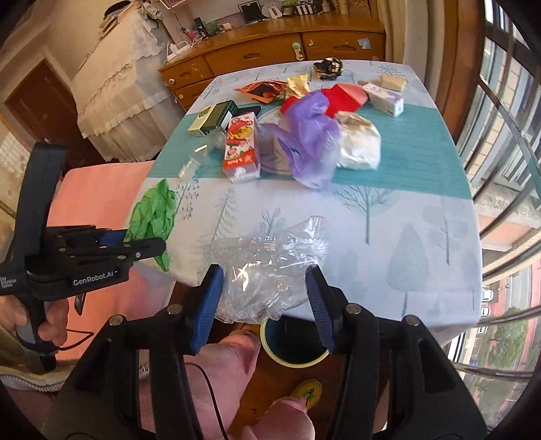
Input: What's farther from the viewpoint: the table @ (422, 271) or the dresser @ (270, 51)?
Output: the dresser
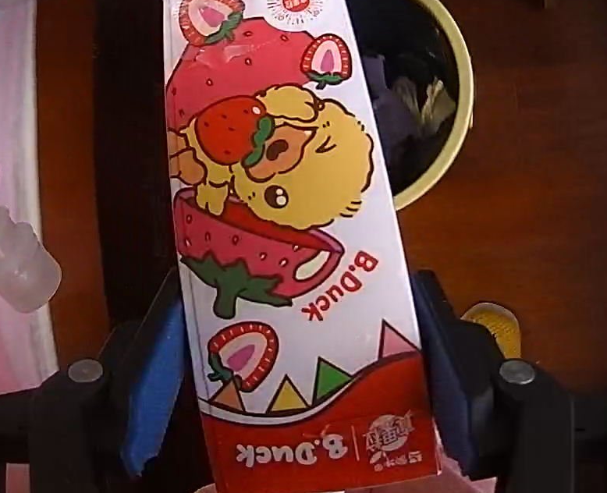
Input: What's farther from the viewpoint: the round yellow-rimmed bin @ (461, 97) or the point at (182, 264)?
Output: the round yellow-rimmed bin @ (461, 97)
